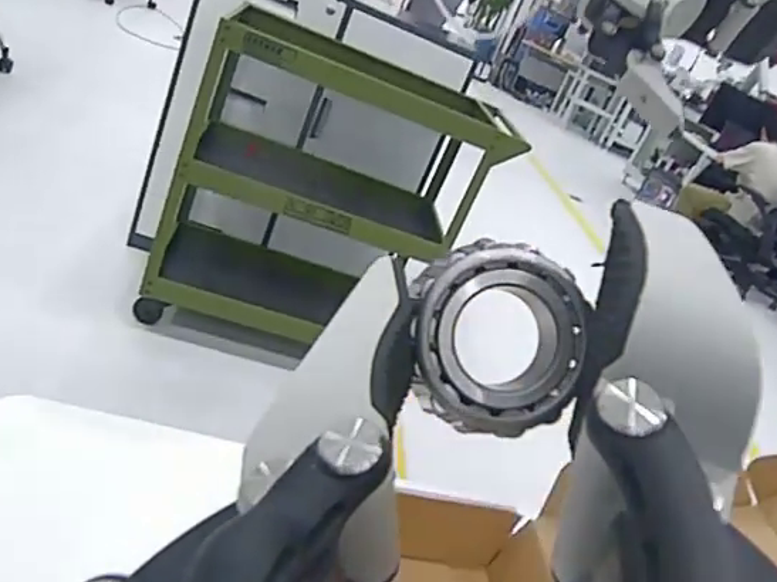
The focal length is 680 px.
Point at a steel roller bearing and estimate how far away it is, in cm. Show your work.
Position in the image: (539, 396)
Opposite edges: (487, 432), (507, 244)
Size in the image = sqrt((507 - 487)**2 + (432 - 244)**2) = 189 px
Actual size ~ 3.3 cm
Distance from the camera = focal length * actual size / size in the image = 680 * 3.3 / 189 = 11.9 cm
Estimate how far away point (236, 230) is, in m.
1.854
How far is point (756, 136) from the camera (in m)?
3.829
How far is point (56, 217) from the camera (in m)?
1.863
